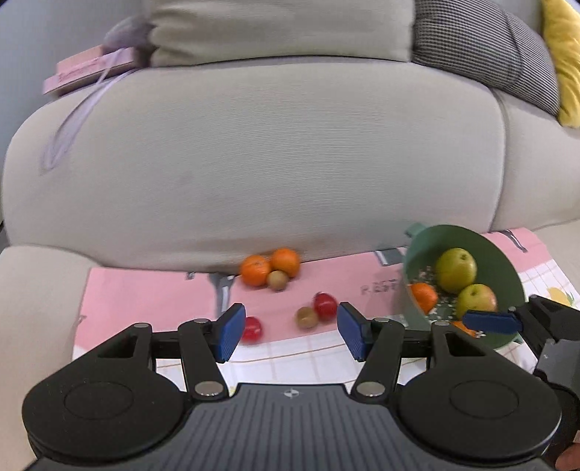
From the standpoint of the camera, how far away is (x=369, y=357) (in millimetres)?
74

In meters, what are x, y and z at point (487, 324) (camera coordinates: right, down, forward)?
(0.162, 0.072, 0.174)

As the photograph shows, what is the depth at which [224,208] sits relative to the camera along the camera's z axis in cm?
34.9

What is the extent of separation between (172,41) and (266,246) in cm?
32.4

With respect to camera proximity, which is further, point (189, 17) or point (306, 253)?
point (306, 253)

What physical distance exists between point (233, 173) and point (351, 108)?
0.17m

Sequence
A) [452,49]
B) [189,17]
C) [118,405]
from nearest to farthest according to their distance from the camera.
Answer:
[118,405] → [189,17] → [452,49]

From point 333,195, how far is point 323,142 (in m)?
0.07

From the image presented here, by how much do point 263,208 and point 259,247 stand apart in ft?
0.19

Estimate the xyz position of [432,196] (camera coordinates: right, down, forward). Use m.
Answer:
(0.225, -0.062, 0.393)

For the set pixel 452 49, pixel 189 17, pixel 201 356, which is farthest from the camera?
pixel 452 49

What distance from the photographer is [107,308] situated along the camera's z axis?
1.004 ft

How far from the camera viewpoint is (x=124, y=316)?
0.996ft

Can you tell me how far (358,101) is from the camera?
1.070 ft

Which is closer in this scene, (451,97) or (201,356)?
(201,356)

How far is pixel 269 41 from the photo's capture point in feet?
0.96

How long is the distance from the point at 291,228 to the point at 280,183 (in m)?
0.07

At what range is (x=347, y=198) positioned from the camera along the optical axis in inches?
14.65

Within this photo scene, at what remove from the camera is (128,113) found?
286 millimetres

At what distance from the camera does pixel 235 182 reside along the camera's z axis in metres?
0.34

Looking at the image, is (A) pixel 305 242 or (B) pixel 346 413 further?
(A) pixel 305 242

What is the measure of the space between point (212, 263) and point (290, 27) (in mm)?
342

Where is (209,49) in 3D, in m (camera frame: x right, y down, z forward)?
(-0.105, -0.244, 0.290)
